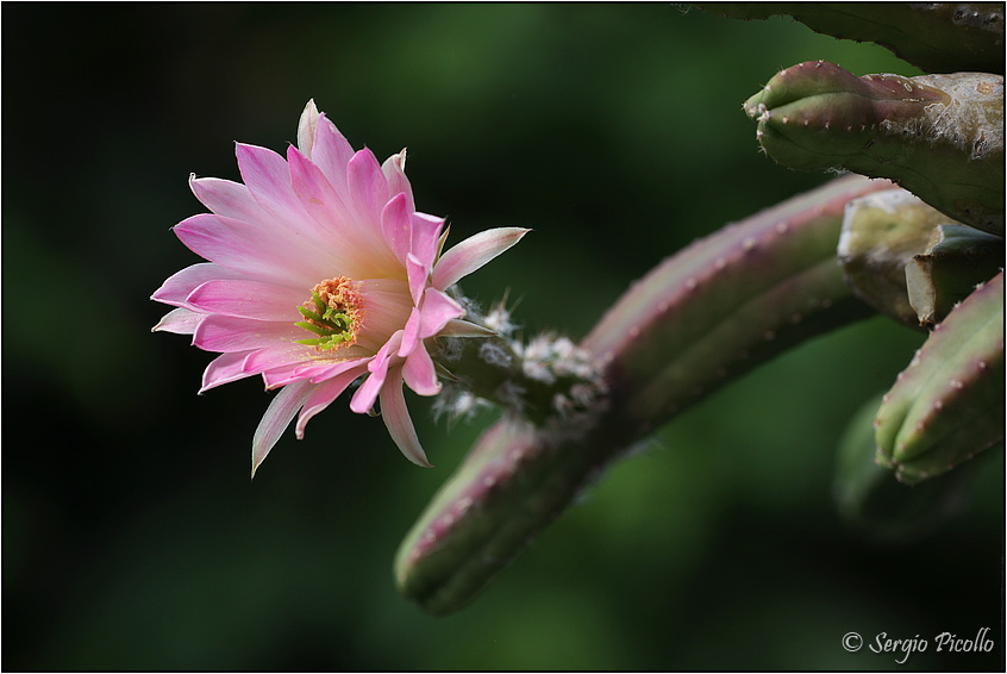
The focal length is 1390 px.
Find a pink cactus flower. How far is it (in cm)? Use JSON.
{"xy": [323, 280], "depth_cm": 27.3}
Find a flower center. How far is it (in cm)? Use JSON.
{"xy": [332, 313], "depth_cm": 26.6}
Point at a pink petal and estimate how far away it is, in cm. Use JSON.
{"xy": [251, 249], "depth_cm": 26.9}
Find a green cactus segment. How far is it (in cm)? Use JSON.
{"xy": [642, 380], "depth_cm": 34.2}
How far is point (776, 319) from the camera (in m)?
0.329
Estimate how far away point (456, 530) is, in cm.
34.5
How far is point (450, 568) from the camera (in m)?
0.350
